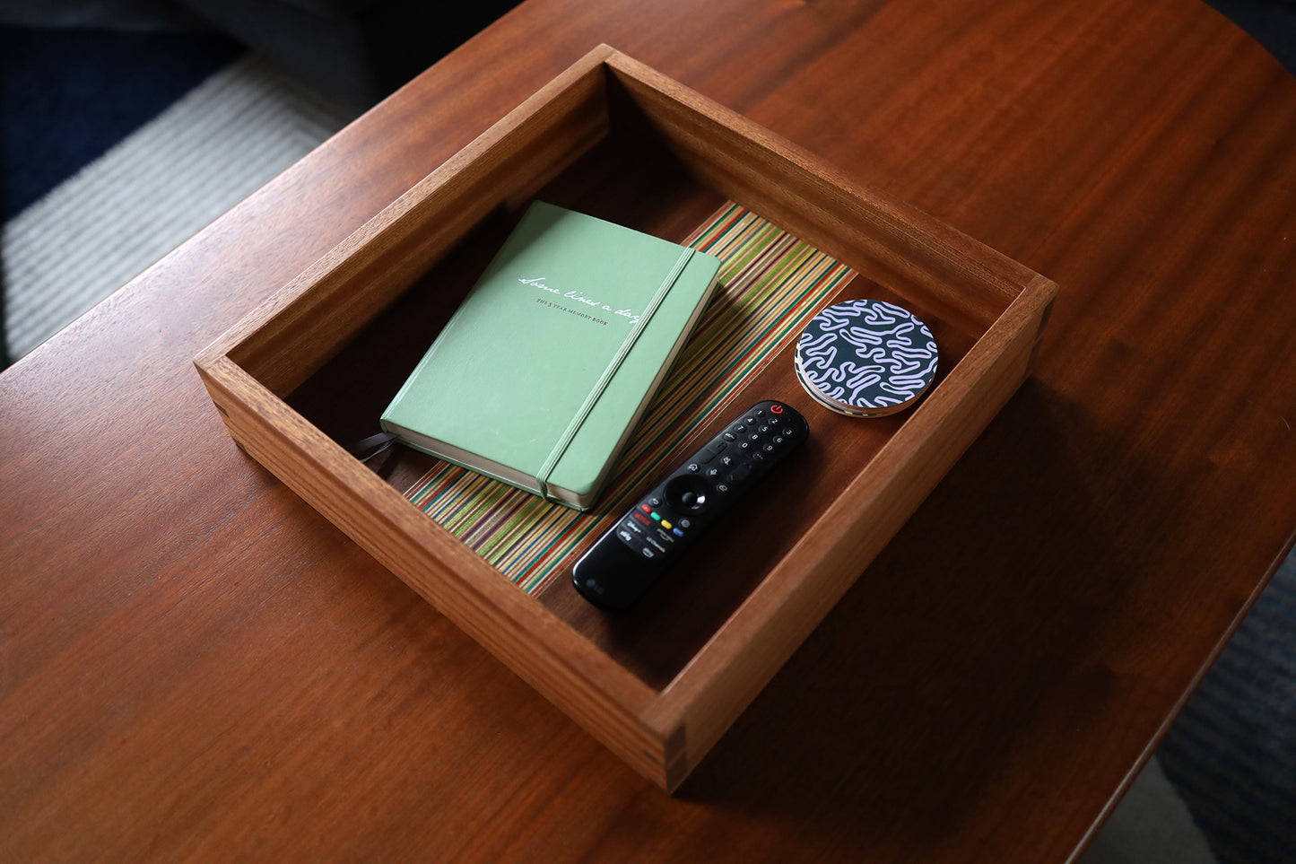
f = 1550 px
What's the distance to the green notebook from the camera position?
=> Roughly 93.4 centimetres
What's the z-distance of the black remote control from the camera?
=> Roughly 88.5 centimetres
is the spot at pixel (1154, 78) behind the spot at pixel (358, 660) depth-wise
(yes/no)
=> Yes
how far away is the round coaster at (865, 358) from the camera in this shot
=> Roughly 93.8 centimetres
